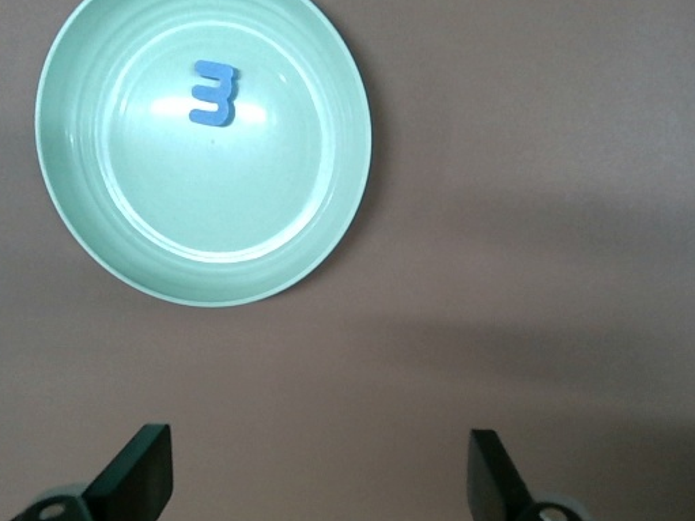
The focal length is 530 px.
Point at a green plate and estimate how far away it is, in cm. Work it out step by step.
Location: (203, 116)
Edge pixels: (36, 130), (370, 130)
Size in pixels = 370 - 36 = 334 px
True size ≈ 19.8 cm
Depth = focal length · true size / size in pixels = 530 · 19.8 / 334 = 31.4 cm
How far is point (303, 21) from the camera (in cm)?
29.4
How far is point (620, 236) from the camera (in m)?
0.33
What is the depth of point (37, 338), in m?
0.36
